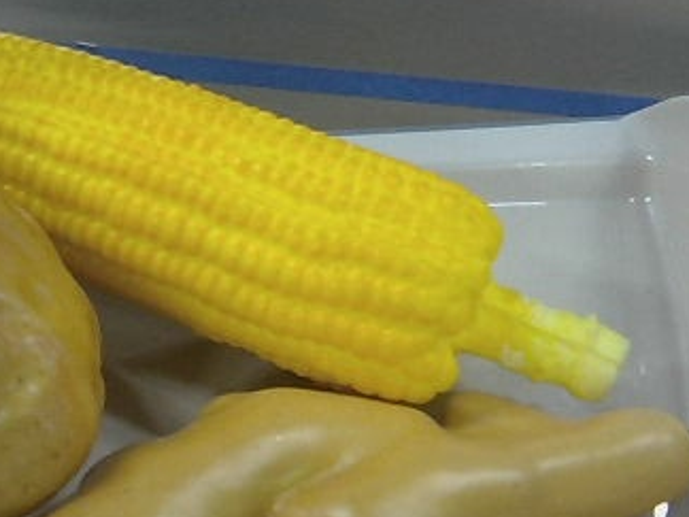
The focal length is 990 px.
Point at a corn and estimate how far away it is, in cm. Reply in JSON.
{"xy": [309, 249], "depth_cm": 18.7}
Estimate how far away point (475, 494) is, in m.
0.170
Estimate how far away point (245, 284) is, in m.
0.189
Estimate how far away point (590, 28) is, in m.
0.297
